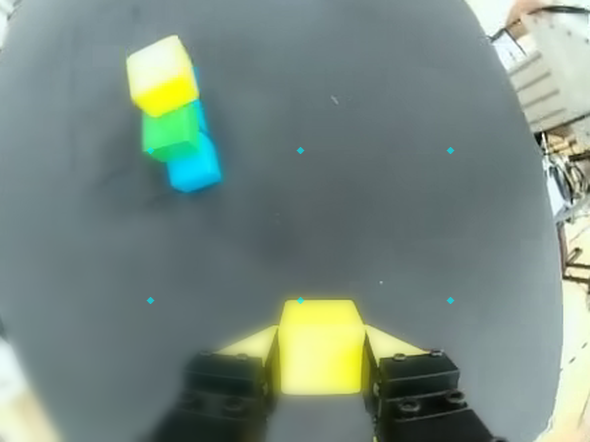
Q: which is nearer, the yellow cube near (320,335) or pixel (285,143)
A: yellow cube near (320,335)
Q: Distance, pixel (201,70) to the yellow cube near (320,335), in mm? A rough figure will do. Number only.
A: 223
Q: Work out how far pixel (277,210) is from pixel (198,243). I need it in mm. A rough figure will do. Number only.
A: 65
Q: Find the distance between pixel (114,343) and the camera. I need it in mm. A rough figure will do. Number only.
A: 197
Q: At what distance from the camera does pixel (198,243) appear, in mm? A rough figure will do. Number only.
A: 204
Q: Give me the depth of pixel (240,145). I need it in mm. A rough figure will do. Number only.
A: 207
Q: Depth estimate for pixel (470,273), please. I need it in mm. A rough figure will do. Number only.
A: 214
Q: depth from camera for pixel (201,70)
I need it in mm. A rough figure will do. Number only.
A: 207
